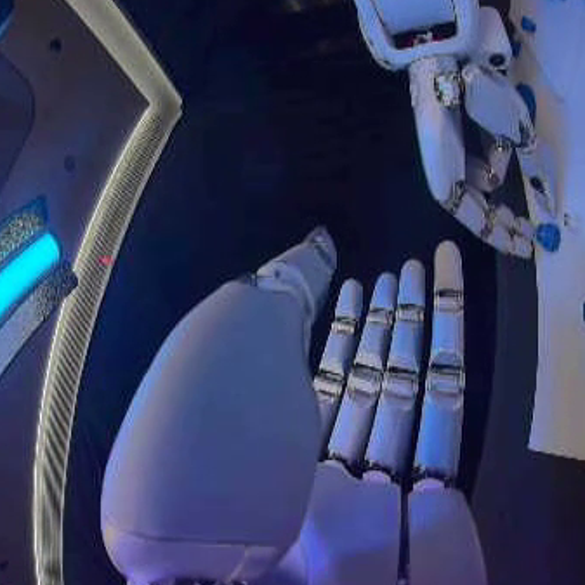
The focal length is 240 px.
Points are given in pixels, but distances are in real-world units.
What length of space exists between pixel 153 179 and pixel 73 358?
96.0 centimetres

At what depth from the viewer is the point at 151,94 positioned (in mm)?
1421

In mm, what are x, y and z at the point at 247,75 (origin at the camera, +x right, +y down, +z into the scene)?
(-286, -1206, 1365)

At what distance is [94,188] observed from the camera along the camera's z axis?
105.2 cm

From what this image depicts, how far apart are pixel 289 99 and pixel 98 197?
46.27 inches

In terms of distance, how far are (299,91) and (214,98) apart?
694 millimetres

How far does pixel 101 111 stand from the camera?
1.090 meters

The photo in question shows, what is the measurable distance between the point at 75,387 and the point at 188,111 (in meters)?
1.636

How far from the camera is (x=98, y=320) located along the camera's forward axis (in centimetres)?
96.9

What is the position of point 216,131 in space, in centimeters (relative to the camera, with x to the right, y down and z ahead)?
(-42.5, -75.5, 120.7)

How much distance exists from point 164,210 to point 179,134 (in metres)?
0.621

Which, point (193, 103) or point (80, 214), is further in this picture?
point (193, 103)

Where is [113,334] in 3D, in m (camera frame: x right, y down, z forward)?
(-0.830, 0.139, 0.891)

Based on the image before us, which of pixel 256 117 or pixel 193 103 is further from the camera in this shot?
pixel 193 103

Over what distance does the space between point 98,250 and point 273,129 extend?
106.4cm

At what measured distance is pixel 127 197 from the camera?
119.0 cm

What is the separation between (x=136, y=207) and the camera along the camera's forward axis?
121.3 centimetres

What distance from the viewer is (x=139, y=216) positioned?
1160 millimetres

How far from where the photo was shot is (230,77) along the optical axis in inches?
57.26

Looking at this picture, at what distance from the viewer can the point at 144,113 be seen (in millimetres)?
1396
